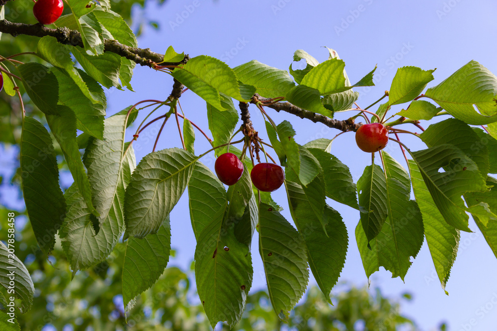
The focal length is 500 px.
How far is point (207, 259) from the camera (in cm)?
34.7
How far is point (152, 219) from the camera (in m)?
0.315
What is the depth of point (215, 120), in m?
0.399
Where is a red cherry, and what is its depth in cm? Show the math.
Location: (267, 176)
Edges: (250, 174), (284, 178)
Size in pixels = √((284 − 250)² + (178 − 174)²) = 34 px
Actual size ≈ 2.4 cm
Depth = focal length × actual size / size in pixels = 500 × 2.4 / 34 = 35.3 cm
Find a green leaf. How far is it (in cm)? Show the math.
Location: (41, 183)
Edges: (32, 118), (49, 253)
Size in pixels = √((49 − 32)² + (253 − 118)²) = 136 px
Actual size ≈ 8.6 cm
Depth = focal length × actual size / size in pixels = 500 × 8.6 / 136 = 31.6 cm
